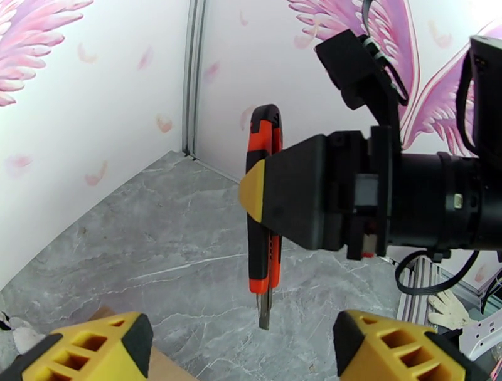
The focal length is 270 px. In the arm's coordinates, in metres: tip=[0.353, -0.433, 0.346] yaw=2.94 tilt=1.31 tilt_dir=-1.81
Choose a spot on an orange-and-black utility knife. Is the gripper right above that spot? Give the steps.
Orange-and-black utility knife: at (265, 134)
Going straight down, the gripper lands: below the picture
Offset right in the picture ≈ 0.013 m
Offset up in the picture ≈ 0.133 m
Picture right, in the arm's axes = (cos(yaw), sin(yaw)) = (cos(2.94), sin(2.94)) = (-0.980, 0.200)
Picture up, in the arm's axes = (-sin(yaw), cos(yaw)) = (-0.200, -0.980)
Move = offset right × picture right + offset up × picture up = 0.013 × (-0.980, 0.200) + 0.133 × (-0.200, -0.980) = (-0.039, -0.128) m
Goal = tip + move = (0.353, -0.433) + (-0.039, -0.128) = (0.314, -0.561) m
Distance to move = √((-0.039)² + (-0.128)²) = 0.134 m
Lined up (within 0.02 m)? 0.134 ≥ 0.02, so no
